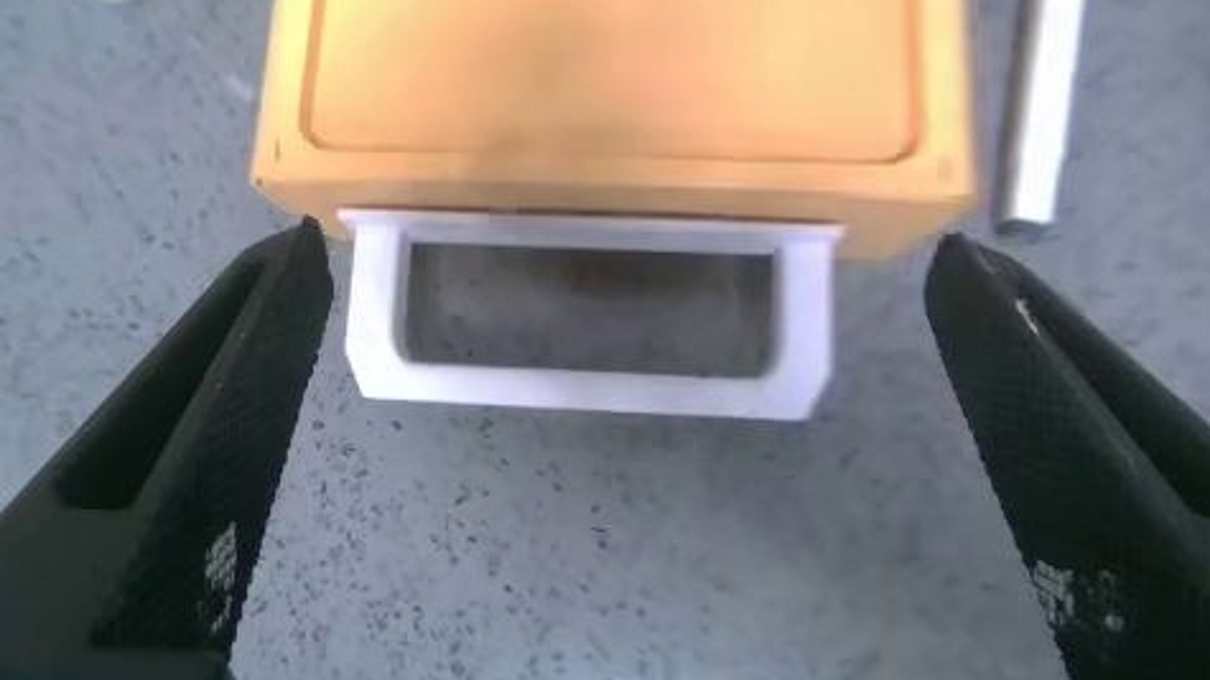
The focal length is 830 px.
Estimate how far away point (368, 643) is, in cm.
27.5
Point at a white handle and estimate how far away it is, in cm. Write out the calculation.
Location: (778, 396)
Endpoints: (351, 302), (832, 323)
Apparent size = sqrt((832 - 351)**2 + (323 - 302)**2) = 481 px
Physical size ~ 14.4 cm
Distance = focal length * physical size / apparent size = 830 * 14.4 / 481 = 24.8 cm
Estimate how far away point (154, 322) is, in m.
0.301
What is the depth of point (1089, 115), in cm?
29.3
